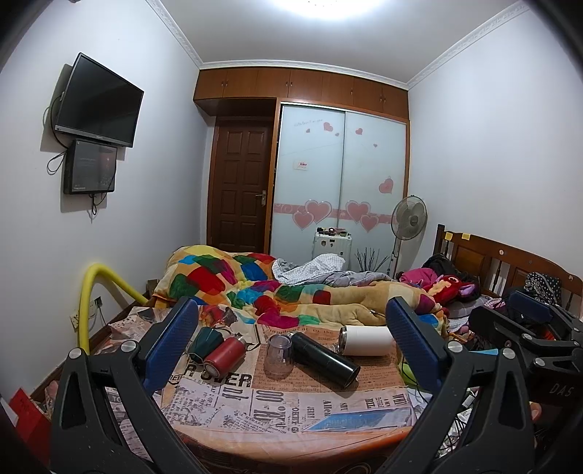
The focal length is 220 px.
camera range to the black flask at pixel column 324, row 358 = 1.5 feet.
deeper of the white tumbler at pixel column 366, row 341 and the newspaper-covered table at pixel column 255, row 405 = The white tumbler.
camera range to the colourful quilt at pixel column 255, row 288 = 3.6 feet.
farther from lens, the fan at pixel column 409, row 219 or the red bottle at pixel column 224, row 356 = The fan.
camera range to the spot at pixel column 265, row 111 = 8.4 feet.
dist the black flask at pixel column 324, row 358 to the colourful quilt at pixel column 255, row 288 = 2.2 feet.
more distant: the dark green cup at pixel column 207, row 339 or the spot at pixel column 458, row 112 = The spot at pixel column 458, row 112.
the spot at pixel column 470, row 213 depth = 4.1 feet.
